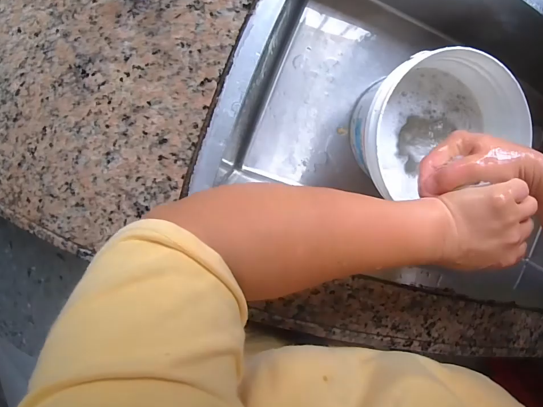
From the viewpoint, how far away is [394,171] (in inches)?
18.13

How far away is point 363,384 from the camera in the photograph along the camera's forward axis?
0.198 meters

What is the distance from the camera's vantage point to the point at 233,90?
321 mm

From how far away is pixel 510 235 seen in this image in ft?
0.799

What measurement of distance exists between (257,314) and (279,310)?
0.99 inches

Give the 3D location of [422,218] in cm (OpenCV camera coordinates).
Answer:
(11.6, 1.3, 25.4)

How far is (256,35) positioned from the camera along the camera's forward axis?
0.307m

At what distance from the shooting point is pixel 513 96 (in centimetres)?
34.5

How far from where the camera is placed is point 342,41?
50.3cm

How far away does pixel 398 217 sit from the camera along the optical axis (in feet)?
0.793

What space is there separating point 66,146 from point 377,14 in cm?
50.2

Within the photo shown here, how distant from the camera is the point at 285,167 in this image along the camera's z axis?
0.537 meters

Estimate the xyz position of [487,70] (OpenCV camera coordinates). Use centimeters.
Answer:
(26.5, -16.5, 35.4)

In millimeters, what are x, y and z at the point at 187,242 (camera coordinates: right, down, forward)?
(-42, 20, 171)

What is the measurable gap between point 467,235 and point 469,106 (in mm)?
277

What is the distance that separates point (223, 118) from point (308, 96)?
22.7 cm
